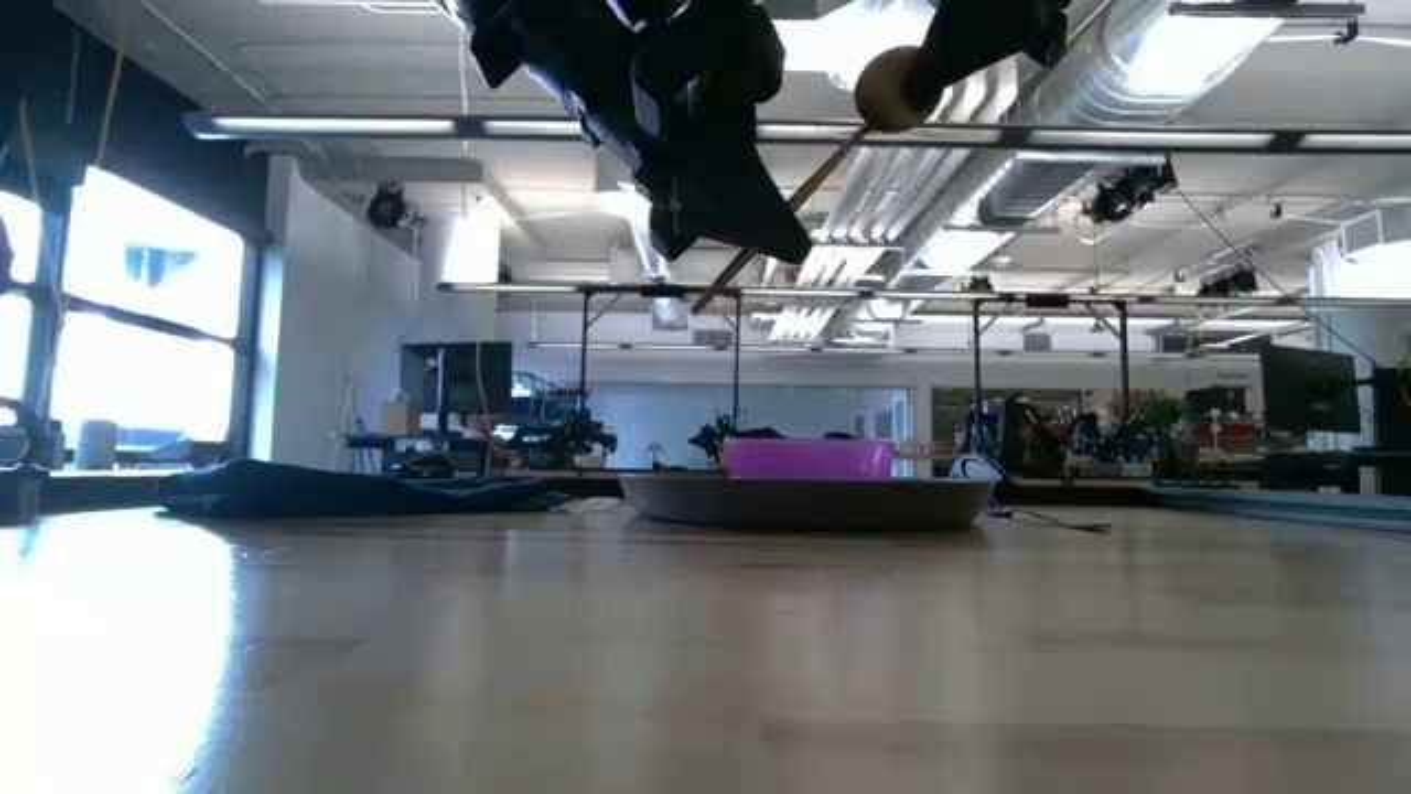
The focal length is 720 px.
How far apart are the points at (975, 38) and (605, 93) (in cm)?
20.4
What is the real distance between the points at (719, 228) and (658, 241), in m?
0.083
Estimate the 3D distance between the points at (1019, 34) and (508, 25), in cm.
28.4
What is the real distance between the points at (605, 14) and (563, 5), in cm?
2.2
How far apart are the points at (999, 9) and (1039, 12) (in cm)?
7.0
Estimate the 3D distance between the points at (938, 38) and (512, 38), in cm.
23.7
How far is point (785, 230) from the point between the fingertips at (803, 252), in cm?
1.6
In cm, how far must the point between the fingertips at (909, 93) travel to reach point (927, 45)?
2.7
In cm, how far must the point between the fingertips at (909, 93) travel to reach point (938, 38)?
3.2
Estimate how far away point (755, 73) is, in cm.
40.6
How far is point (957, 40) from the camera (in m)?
0.398
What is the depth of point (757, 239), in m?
0.388
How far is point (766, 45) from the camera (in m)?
0.387
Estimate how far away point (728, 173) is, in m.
0.384
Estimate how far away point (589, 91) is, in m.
0.381
